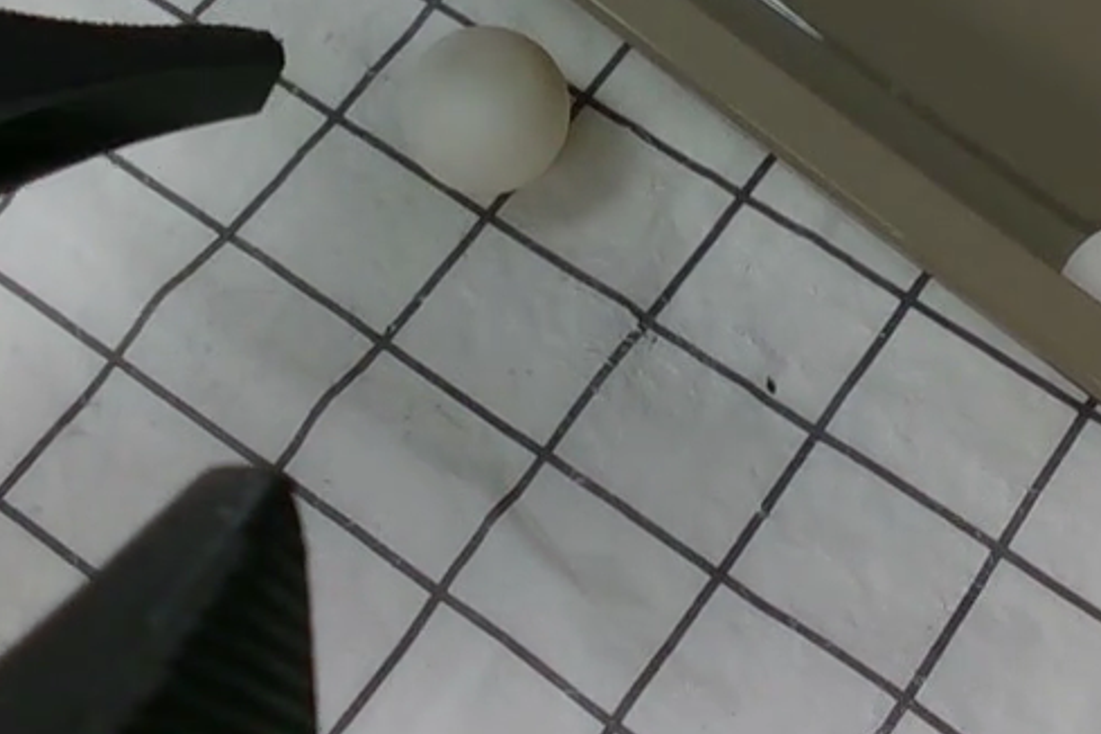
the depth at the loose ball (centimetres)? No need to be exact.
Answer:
It's 47 cm away.
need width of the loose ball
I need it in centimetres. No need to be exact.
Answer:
The loose ball: about 4 cm.
